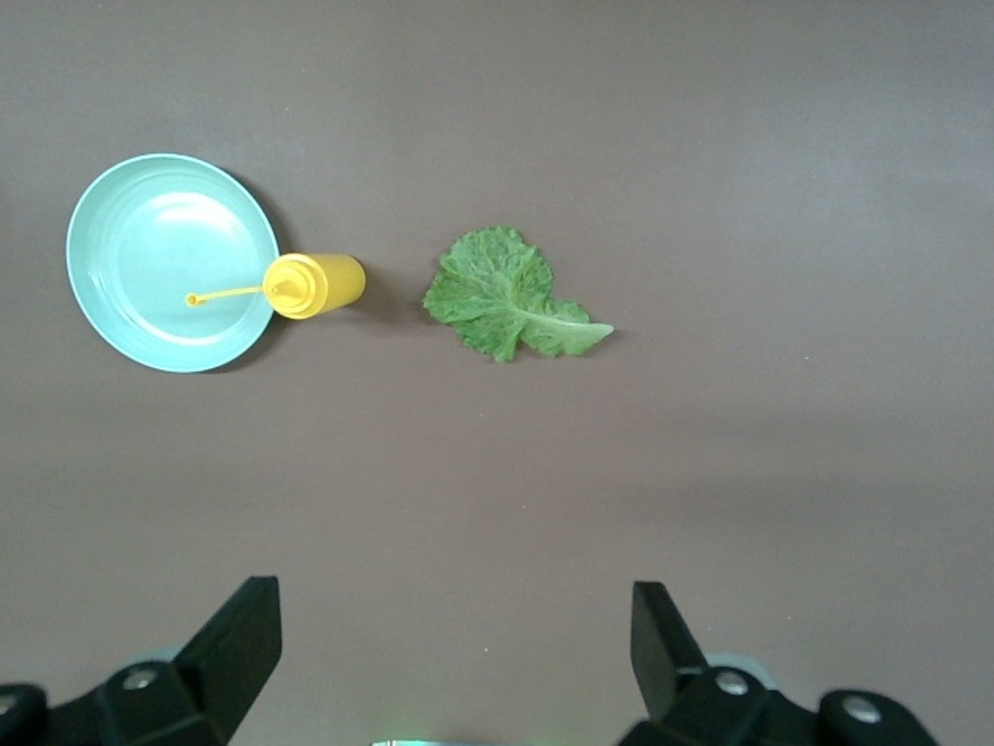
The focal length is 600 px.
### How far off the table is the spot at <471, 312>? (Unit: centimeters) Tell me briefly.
Measured up from the table, the spot at <471, 312> is at 2 cm.

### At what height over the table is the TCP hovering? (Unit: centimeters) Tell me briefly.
The tool tip's height over the table is 43 cm.

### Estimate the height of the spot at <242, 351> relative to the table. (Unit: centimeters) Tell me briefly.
Measured up from the table, the spot at <242, 351> is at 2 cm.

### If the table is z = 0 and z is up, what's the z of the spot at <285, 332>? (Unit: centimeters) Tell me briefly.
Measured up from the table, the spot at <285, 332> is at 0 cm.

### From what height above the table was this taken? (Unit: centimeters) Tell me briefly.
The lens's height over the table is 58 cm.

